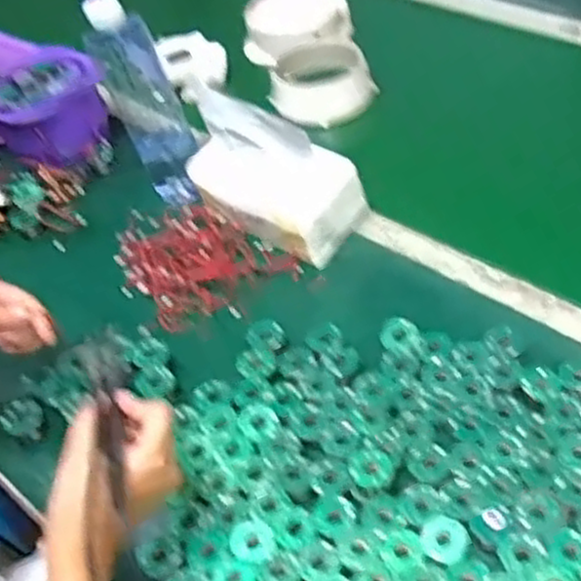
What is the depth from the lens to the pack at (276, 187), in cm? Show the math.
Edge pixels: (196, 101), (369, 211)
Actual size parallel to the image plane ≈ 20.1 cm
Size in pixels = √((369 - 196)² + (211 - 101)²) = 205 px
Focal length ≈ 770 px
Depth = focal length · actual size / size in pixels = 770 · 20.1 / 205 = 75.5 cm
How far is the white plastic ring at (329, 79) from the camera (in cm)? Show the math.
Edge pixels: (270, 91), (379, 91)
Actual size parallel to the image plane ≈ 13.8 cm
Size in pixels = 379 - 270 = 109 px
Depth = focal length · actual size / size in pixels = 770 · 13.8 / 109 = 97.5 cm
